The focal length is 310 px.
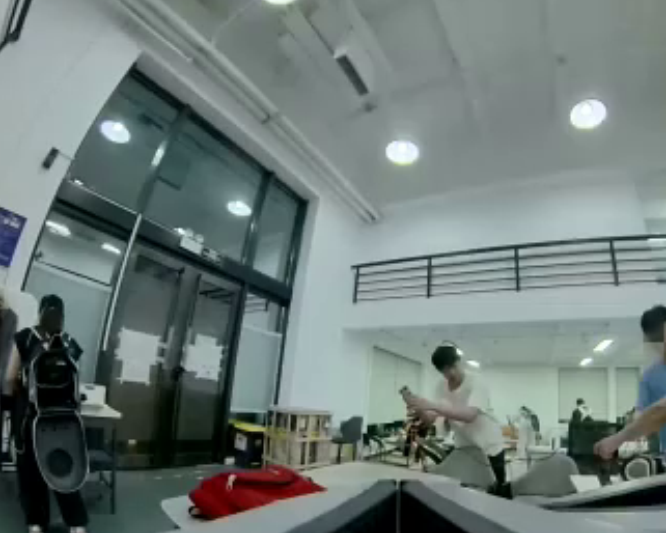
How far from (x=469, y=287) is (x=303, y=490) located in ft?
15.233

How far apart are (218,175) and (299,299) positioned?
7.272ft

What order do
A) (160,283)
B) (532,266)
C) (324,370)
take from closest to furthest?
(160,283)
(532,266)
(324,370)

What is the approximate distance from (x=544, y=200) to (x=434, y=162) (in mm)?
2050

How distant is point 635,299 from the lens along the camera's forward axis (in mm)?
3229

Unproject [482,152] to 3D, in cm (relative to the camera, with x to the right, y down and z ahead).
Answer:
(245.2, -204.4, 496.4)

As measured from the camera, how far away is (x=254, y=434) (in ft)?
12.287

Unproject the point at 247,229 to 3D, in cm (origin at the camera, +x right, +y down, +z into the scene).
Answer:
(-129.4, -58.2, 489.8)

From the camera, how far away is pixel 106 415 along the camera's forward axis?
73.67 inches

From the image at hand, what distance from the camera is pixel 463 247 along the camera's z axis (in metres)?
5.164

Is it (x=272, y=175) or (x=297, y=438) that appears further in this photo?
(x=272, y=175)

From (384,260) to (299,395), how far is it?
2.948 m

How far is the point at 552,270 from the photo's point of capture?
4132mm

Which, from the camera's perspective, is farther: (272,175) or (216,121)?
(272,175)

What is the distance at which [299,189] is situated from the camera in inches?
221.01

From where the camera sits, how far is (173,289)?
3.677 metres

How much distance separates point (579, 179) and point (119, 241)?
6.757 metres

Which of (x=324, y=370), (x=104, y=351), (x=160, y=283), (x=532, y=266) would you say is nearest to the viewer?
(x=104, y=351)

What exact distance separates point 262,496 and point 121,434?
10.422ft

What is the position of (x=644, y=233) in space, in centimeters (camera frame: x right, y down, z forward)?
(471.0, -77.8, 349.7)

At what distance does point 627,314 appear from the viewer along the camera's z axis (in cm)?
322.5

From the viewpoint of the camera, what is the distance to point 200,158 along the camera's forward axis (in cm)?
432.5
